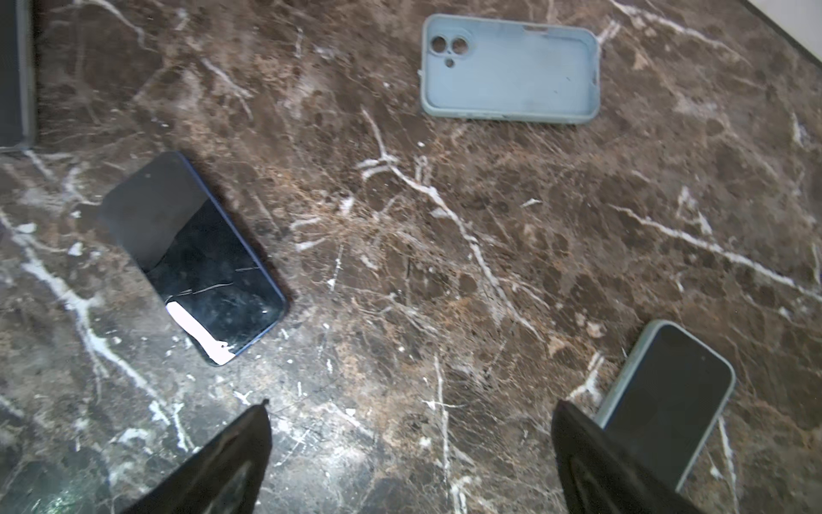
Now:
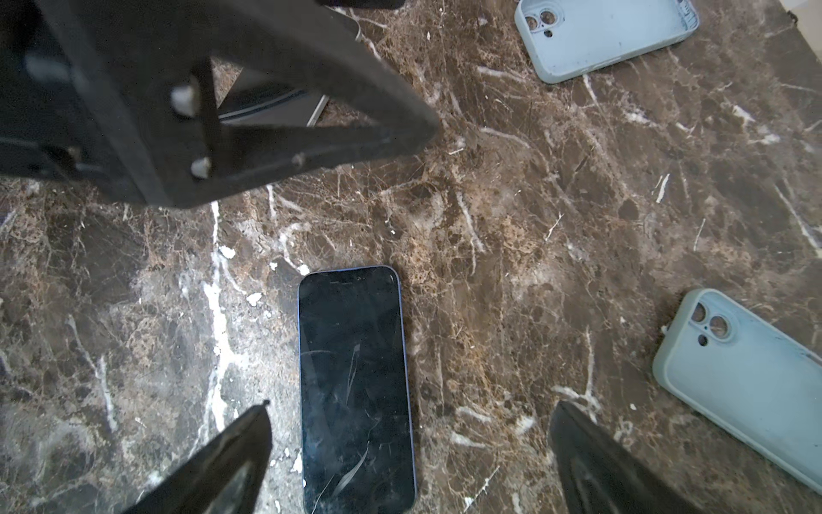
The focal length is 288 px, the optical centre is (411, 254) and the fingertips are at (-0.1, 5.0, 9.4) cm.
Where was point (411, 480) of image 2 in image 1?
[276, 293]
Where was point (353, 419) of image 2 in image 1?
[206, 280]
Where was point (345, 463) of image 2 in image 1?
[219, 312]
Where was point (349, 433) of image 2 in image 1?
[209, 291]
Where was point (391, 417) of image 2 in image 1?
[234, 260]
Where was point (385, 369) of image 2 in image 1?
[211, 231]
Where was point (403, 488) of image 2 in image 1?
[273, 301]
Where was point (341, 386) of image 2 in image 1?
[182, 264]
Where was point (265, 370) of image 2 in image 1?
[121, 294]
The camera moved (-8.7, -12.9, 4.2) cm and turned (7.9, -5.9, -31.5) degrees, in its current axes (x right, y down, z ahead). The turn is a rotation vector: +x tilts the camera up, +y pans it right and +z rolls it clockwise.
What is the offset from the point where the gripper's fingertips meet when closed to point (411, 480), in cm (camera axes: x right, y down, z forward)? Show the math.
In image 1: (276, 293)
Lens distortion: small
Without the rotation = (276, 293) rotated by (-7.9, 5.9, 31.5) degrees = (297, 263)
Disparity in y = 263 - 480 = -217 px
Pixels from centre = 263 - 254 = 9 px
Depth = (focal length · move down - pixels from centre · move ahead) / disparity = (288 · (-12.9) - 9 · 4.2) / (-217) = (-3715.2 - 37.8) / (-217) = -3753 / (-217) = 17.3 cm
Right of the camera ≈ 0.0 cm
Down from the camera ≈ 12.8 cm
From the fingertips = (right, down, depth) - fingertips = (0.0, 12.8, 17.3) - (-0.1, 5.0, 9.4) = (0.1, 7.8, 7.9) cm
Is that point where the fingertips would close? no
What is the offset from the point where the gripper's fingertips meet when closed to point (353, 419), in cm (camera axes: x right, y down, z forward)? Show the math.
In image 1: (206, 280)
Lens distortion: small
Without the rotation = (206, 280) rotated by (-7.9, 5.9, 31.5) degrees = (252, 219)
Disparity in y = 219 - 419 = -200 px
Pixels from centre = 219 - 254 = -35 px
Depth = (focal length · move down - pixels from centre · move ahead) / disparity = (288 · (-12.9) - (-35) · 4.2) / (-200) = (-3715.2 - (-147)) / (-200) = -3568.2 / (-200) = 17.8 cm
Right of the camera ≈ -3.6 cm
Down from the camera ≈ 9.5 cm
From the fingertips = (right, down, depth) - fingertips = (-3.6, 9.5, 17.8) - (-0.1, 5.0, 9.4) = (-3.5, 4.5, 8.4) cm
Is that point where the fingertips would close? no
